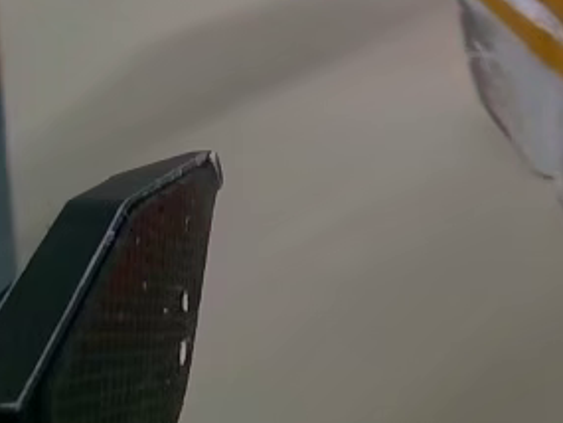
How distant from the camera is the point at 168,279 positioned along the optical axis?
86mm

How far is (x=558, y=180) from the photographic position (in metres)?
0.33

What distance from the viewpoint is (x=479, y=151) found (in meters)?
0.40

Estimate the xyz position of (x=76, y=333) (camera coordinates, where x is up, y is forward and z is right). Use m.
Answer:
(-0.010, 0.067, -0.016)

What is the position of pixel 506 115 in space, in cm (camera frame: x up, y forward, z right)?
(4.5, 35.3, 10.6)

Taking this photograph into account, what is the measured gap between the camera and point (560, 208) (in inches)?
14.25

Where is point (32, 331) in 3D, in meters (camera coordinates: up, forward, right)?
(-0.009, 0.066, -0.020)

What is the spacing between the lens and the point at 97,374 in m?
0.07

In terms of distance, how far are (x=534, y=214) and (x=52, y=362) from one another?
331 millimetres

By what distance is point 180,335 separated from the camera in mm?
90

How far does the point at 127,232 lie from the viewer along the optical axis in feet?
0.25

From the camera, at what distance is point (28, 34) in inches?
21.79

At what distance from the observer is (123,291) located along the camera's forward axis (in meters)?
0.07
